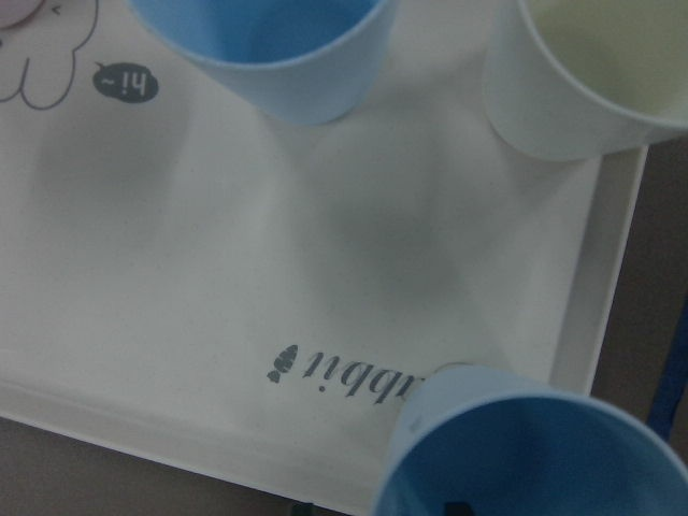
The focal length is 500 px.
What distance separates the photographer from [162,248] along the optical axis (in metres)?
0.20

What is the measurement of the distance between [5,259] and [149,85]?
0.308ft

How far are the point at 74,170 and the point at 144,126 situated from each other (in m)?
0.04

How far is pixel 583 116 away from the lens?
12.0 cm

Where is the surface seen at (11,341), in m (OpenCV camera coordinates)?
(-0.138, 0.033, 0.206)

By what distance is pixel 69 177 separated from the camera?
0.675ft

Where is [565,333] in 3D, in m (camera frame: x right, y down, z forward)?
(0.083, 0.027, 0.188)

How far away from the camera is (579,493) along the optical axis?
0.518 ft

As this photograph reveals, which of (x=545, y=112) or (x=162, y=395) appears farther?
(x=162, y=395)

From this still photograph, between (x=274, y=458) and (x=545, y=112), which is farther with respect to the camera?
(x=274, y=458)

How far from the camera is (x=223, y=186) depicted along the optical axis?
7.91 inches

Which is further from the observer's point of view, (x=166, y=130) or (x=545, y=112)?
(x=166, y=130)

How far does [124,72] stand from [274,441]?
162mm

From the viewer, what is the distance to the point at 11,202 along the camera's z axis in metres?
0.21

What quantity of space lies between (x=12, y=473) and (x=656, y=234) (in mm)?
276

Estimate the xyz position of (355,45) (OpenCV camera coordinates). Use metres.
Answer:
(0.003, -0.051, 0.120)

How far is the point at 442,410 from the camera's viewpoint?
0.14 meters

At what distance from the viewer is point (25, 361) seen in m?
0.20

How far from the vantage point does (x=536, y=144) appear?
0.549 feet

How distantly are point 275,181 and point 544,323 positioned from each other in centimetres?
11.7

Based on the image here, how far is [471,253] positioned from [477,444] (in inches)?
2.87
